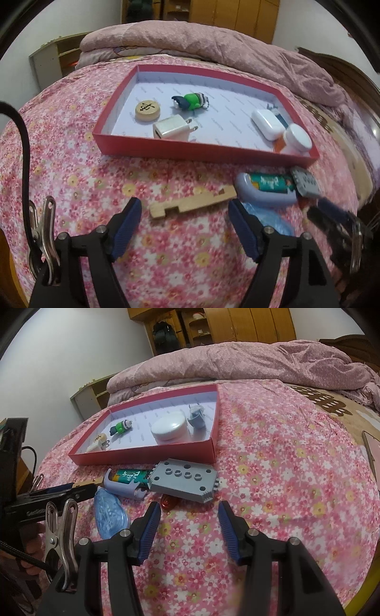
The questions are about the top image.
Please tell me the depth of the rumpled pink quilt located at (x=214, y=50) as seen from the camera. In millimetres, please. 490 mm.
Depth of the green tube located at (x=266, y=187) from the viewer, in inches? 5.1 in.
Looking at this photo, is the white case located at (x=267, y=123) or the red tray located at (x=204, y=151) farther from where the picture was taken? The white case.
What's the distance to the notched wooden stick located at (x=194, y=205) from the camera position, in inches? 4.5 in.
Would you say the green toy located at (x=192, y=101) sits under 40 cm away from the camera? Yep.
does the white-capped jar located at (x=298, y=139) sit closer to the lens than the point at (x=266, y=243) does Nope.
